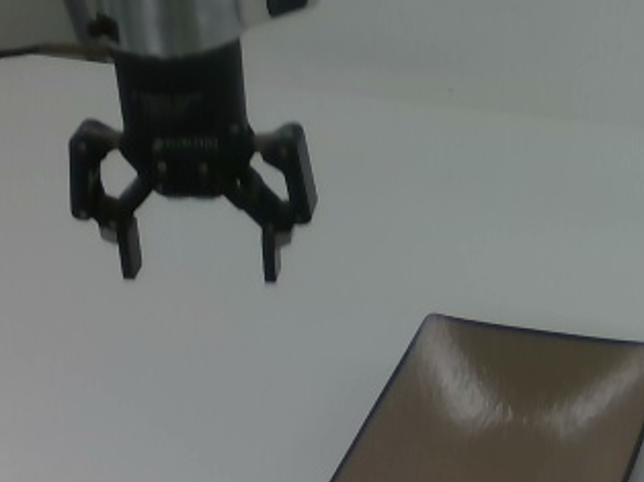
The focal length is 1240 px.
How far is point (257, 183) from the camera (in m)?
0.78
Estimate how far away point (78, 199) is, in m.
0.78
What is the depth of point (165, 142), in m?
0.76
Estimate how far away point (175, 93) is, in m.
0.72
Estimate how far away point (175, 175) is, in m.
0.77
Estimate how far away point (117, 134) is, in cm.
77.1
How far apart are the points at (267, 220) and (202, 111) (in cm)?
8.9
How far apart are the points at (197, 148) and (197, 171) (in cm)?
1.4
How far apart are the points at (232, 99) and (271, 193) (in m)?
0.08
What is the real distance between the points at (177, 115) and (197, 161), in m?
0.04
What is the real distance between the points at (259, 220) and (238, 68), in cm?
9.8
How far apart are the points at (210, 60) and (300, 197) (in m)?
0.11
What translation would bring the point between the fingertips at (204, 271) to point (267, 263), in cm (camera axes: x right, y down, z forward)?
4.4, -0.7, -2.0
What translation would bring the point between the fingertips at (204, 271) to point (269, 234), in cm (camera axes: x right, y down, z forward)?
4.6, -2.6, -3.0
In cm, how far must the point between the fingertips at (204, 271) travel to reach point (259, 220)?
6.4
